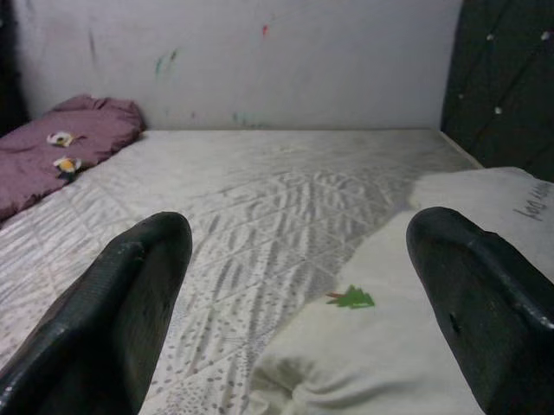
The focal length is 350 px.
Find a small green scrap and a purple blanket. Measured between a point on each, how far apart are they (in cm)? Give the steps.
Small green scrap: at (350, 298), depth ≈ 36.7 cm
Purple blanket: at (61, 147), depth ≈ 125.4 cm
Gap across the image ≈ 90.2 cm
Depth gap = 125.4 - 36.7 = 88.7 cm
Total distance = sqrt(gap across the image^2 + depth gap^2) = sqrt(90.2^2 + 88.7^2) = 126.5 cm
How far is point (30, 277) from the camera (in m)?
0.633
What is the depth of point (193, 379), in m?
0.437
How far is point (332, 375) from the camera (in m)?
0.318
